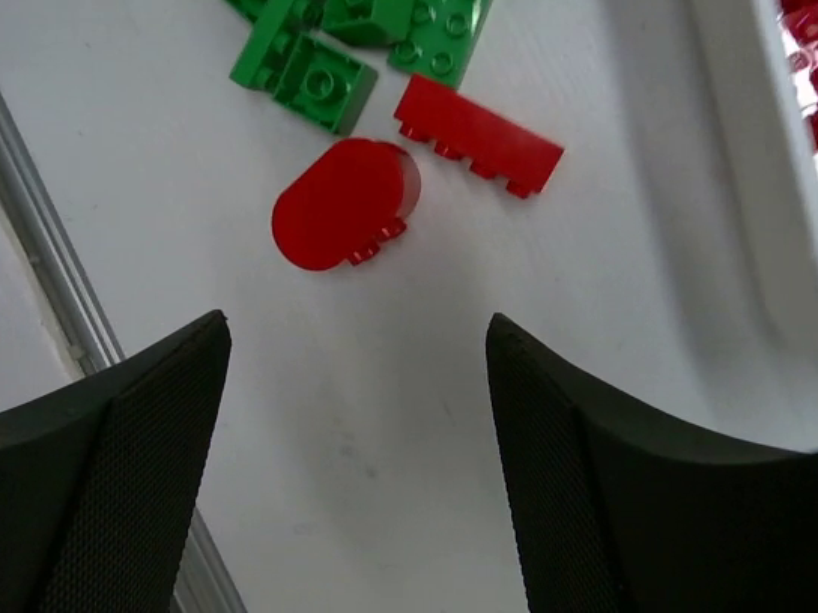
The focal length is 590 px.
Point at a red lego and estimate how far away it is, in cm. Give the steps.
Pixel: (435, 113)
Opposite edges: (402, 99), (549, 177)
Apparent size = √((549 − 402)² + (177 − 99)²) = 166 px
Physical size ≈ 6.3 cm
Depth = focal length × physical size ÷ apparent size = 590 × 6.3 ÷ 166 = 22.4 cm
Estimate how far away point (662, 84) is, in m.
0.23
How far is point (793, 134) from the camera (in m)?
0.14
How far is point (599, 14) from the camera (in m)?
0.23
